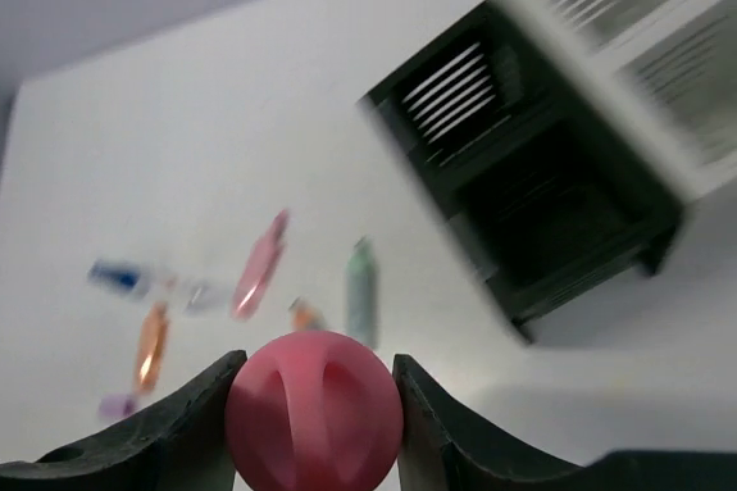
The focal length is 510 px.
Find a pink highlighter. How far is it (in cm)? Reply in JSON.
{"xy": [265, 254], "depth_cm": 51.0}
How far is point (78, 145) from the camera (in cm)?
69.5
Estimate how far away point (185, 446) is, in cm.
9.0
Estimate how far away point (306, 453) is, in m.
0.111
